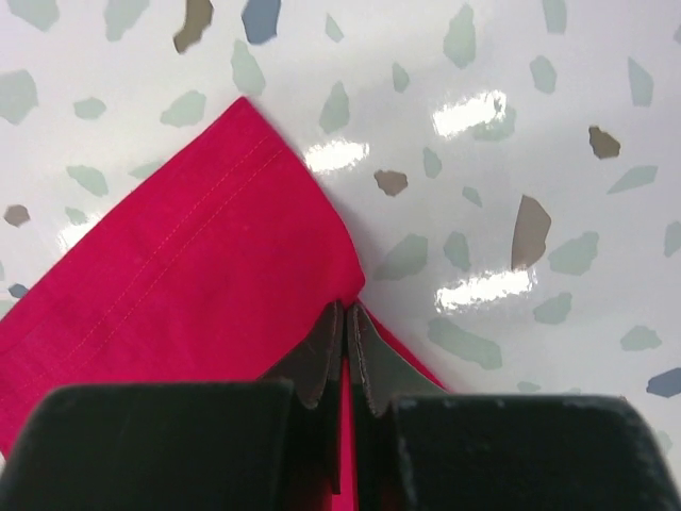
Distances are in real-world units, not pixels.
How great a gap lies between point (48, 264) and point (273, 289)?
9.0 cm

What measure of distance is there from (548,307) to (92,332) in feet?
0.572

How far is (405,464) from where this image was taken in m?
0.031

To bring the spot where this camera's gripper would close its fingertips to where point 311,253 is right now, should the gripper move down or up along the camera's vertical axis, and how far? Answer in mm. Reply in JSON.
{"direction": "up", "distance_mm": 21}

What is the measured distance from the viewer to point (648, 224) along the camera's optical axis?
13.8 cm

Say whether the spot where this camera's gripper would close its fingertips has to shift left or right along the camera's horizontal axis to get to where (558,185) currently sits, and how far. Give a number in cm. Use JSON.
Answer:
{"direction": "right", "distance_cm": 7.0}

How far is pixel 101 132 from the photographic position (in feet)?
0.472

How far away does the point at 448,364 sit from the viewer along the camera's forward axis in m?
0.159

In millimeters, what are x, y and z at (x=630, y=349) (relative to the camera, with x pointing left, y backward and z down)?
(-103, -151, 32)

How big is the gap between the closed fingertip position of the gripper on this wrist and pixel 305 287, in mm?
17

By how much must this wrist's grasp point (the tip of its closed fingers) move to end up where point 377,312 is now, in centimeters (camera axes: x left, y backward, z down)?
(-1.2, -0.5, 0.1)

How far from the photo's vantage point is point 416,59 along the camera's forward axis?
129mm

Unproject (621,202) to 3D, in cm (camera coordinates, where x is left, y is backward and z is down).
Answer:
(-9.0, -13.7, -2.0)

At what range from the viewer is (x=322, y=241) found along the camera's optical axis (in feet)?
0.480

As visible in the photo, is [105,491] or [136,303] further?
[136,303]

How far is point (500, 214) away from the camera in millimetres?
141

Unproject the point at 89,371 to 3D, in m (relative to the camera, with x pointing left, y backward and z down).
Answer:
(0.106, -0.169, 0.044)

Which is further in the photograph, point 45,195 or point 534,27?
point 45,195

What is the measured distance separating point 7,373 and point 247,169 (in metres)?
0.136

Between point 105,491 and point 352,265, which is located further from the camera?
point 352,265

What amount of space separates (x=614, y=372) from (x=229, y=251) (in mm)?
149

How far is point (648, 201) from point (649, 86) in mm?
36

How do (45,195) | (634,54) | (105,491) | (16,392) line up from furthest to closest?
(16,392), (45,195), (634,54), (105,491)

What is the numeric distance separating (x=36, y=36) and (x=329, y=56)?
97 millimetres

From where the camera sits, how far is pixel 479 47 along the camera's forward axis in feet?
0.417

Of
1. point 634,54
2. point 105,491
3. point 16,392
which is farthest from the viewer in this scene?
point 16,392

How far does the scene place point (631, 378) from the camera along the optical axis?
15.4 centimetres
